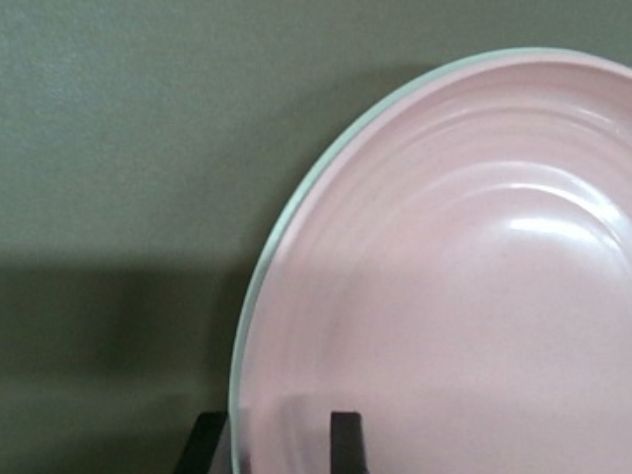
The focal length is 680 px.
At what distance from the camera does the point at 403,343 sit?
20.1 cm

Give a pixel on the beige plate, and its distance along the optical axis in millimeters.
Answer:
(510,312), 213 millimeters

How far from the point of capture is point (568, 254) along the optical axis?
217 millimetres

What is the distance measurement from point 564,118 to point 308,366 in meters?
0.106

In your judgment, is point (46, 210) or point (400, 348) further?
point (400, 348)

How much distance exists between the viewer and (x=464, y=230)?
20.4 cm

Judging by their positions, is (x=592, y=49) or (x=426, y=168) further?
(x=592, y=49)

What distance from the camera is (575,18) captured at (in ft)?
0.757

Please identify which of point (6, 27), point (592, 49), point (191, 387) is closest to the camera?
point (6, 27)

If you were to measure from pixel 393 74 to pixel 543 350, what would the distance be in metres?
0.100

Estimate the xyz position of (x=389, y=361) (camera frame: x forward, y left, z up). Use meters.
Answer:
(0.200, -0.022, -0.036)

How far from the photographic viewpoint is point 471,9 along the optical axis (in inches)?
8.54

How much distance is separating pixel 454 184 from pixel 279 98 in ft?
0.188

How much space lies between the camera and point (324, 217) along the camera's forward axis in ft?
0.593

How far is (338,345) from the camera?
0.194 m

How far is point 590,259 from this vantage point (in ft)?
0.723

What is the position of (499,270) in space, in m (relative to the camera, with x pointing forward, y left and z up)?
(0.211, -0.057, -0.010)
